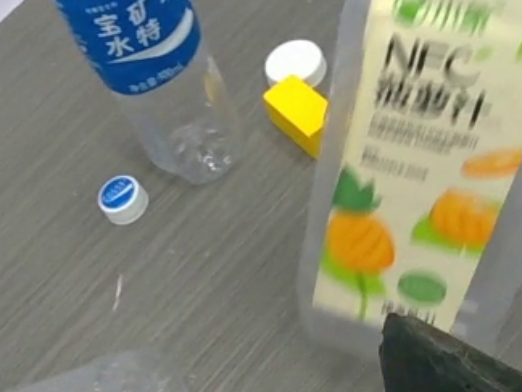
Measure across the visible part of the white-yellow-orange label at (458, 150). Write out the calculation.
Physical size: about 5.1 cm
Opposite edges: (349, 129), (521, 163)
Apparent size = sqrt((521 - 349)^2 + (163 - 129)^2) = 175 px
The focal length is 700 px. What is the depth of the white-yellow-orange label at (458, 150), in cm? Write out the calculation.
Distance from the camera = focal length * physical size / apparent size = 700 * 5.1 / 175 = 20.4 cm
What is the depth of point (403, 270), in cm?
24.2
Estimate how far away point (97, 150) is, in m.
0.508
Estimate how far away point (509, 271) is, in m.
0.231
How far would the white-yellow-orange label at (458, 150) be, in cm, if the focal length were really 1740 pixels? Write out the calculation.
Distance from the camera = focal length * physical size / apparent size = 1740 * 5.1 / 175 = 50.7 cm
